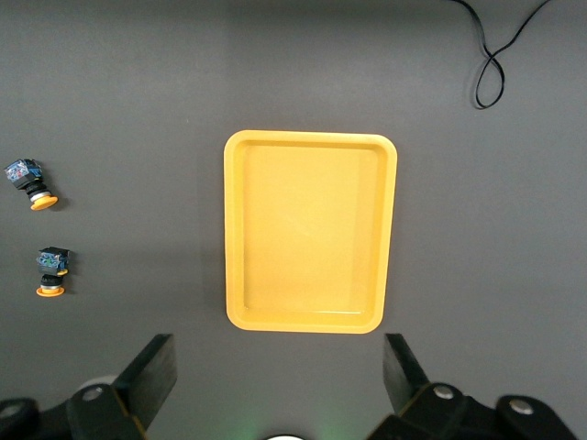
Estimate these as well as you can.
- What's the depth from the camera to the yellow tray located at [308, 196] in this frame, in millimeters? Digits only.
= 582
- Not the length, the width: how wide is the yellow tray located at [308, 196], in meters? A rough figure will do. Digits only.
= 0.26
